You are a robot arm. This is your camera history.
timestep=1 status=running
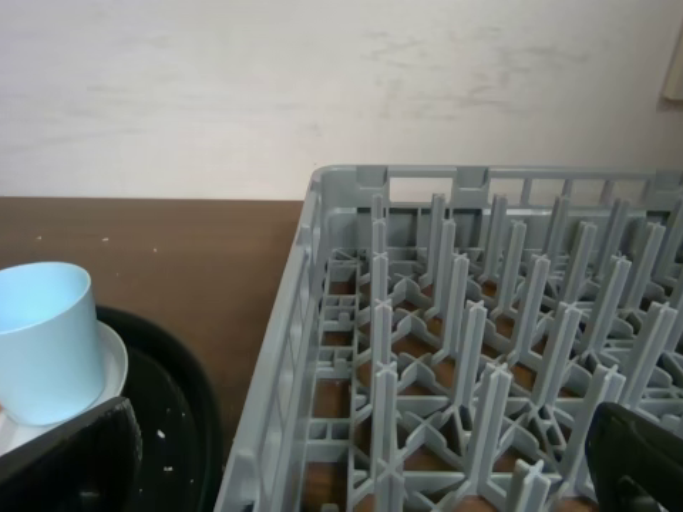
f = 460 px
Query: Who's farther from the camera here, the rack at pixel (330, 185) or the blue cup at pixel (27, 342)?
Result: the rack
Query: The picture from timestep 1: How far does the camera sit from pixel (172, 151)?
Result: approx. 0.616m
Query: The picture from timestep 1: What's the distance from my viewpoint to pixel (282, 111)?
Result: approx. 0.579m
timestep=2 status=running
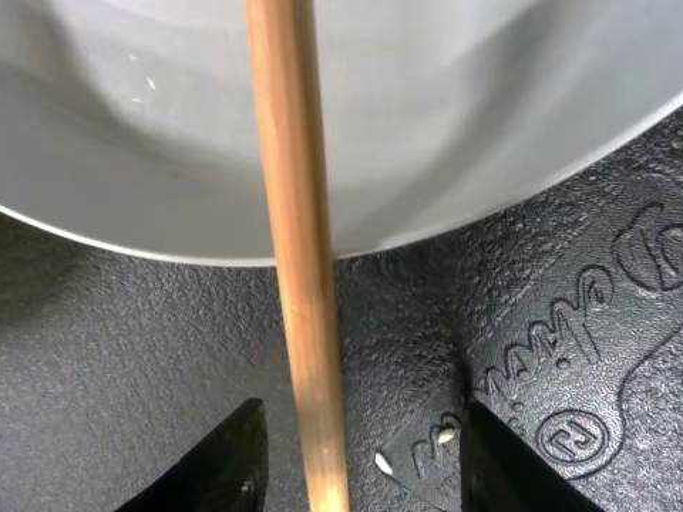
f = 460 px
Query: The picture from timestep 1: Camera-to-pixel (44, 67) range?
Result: approx. 0.573m
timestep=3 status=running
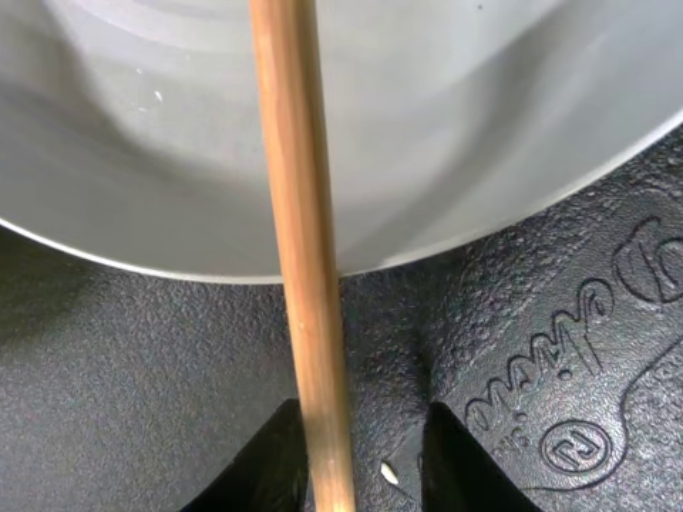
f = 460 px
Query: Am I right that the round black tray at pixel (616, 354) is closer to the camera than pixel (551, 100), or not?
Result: no
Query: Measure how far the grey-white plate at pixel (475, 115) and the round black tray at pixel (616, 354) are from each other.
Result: approx. 0.055m
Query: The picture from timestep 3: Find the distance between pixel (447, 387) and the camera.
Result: approx. 0.098m
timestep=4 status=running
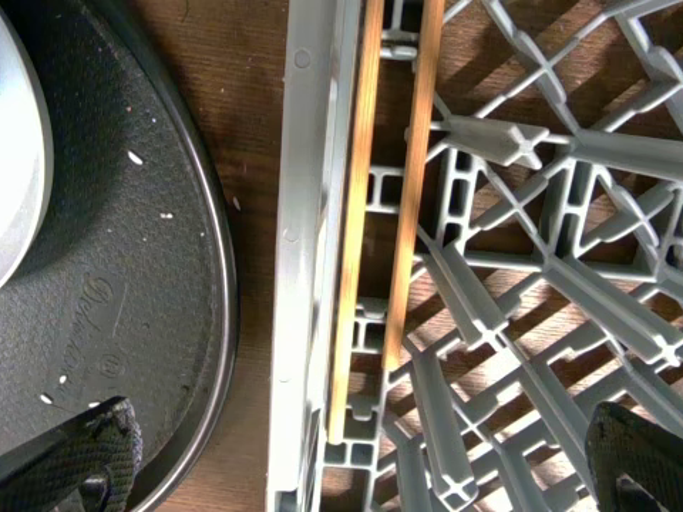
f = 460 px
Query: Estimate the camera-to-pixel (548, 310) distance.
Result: approx. 0.225m
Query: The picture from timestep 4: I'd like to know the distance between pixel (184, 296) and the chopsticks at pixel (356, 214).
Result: approx. 0.097m
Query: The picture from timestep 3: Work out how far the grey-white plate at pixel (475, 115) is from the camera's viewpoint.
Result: approx. 0.072m
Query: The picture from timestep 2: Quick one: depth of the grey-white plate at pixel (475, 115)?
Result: approx. 0.069m
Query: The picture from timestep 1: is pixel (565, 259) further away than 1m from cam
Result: no
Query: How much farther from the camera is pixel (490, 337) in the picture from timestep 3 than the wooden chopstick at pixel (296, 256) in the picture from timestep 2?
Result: 0.025m
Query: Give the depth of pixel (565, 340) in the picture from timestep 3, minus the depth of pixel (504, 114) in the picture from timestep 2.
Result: 0.024m
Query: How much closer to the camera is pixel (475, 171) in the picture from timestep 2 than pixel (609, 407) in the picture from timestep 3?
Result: 0.027m
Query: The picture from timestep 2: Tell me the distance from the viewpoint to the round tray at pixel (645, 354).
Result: approx. 0.086m
